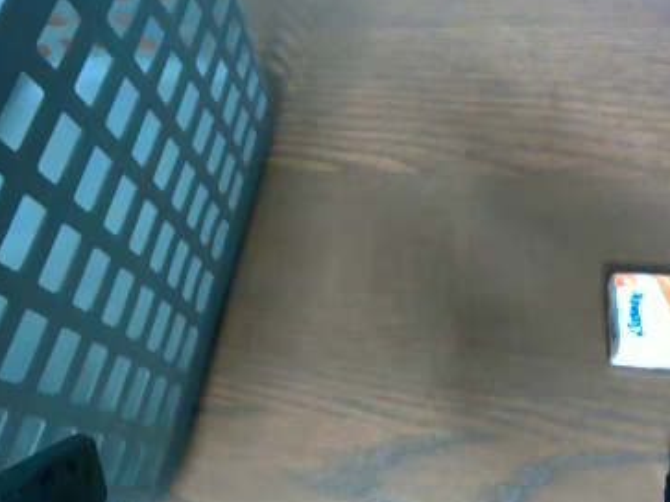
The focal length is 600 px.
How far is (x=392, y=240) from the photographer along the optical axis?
0.42 meters

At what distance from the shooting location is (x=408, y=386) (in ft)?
1.23

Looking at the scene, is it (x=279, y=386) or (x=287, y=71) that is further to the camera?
(x=287, y=71)

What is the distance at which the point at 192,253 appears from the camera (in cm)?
35.2

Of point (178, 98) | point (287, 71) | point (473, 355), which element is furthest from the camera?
point (287, 71)

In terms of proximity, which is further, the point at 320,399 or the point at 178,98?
the point at 320,399

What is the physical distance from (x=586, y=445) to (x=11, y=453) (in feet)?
0.94

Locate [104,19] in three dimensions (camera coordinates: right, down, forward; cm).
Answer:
(-9.3, -9.4, 25.0)

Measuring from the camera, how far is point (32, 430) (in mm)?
239

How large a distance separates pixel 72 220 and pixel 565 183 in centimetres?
31.0

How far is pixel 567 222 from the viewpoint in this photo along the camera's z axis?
394 mm

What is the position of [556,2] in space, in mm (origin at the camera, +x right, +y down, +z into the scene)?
(180, -201, 473)

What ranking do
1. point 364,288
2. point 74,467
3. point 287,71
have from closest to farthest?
point 74,467
point 364,288
point 287,71

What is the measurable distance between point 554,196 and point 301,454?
0.786ft

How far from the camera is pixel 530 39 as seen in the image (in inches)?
18.28

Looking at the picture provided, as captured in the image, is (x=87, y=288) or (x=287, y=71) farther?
(x=287, y=71)

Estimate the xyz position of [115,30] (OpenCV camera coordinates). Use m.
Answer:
(-0.091, -0.092, 0.258)

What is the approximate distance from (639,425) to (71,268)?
0.31 m

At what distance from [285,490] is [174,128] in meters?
0.22

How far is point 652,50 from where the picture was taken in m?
0.43

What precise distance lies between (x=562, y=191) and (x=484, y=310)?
10.3cm

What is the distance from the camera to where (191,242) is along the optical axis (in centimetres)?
34.7

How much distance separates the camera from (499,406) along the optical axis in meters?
0.36
